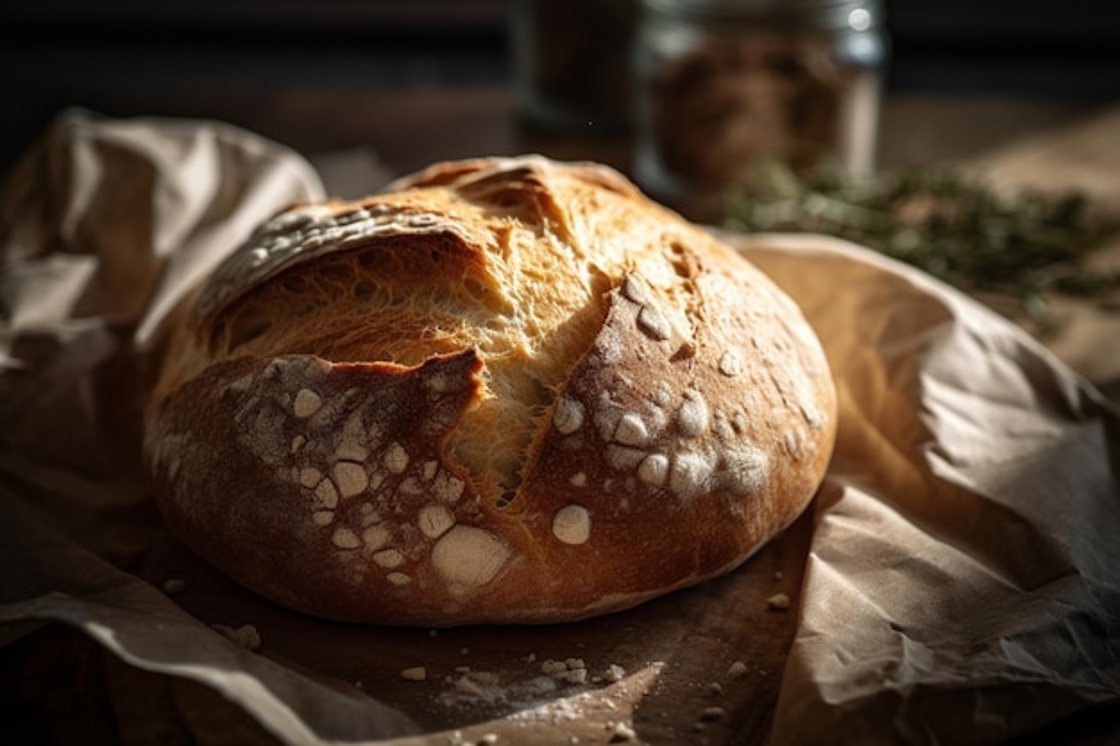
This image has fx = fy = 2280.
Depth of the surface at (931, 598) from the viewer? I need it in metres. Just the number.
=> 0.712
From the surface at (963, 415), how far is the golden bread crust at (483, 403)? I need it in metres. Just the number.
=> 0.191
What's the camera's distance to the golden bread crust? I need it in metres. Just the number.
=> 0.706
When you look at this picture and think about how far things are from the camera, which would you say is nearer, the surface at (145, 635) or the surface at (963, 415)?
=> surface at (145, 635)
